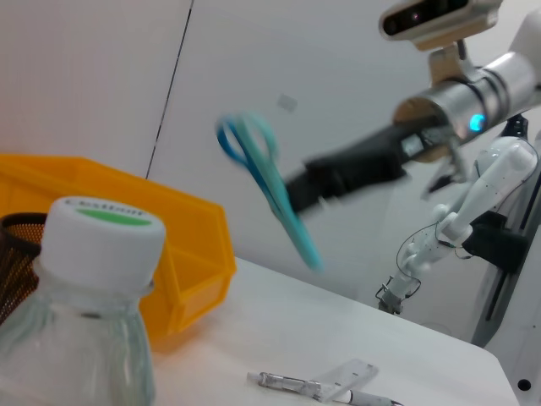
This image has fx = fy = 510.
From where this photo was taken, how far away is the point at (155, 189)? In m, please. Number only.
0.553
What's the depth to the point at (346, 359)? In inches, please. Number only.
21.9
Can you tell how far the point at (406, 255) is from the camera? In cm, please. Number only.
197.4
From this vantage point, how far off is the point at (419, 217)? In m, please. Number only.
2.344
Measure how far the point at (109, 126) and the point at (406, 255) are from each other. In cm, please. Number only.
148.4
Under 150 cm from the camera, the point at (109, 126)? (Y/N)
Y
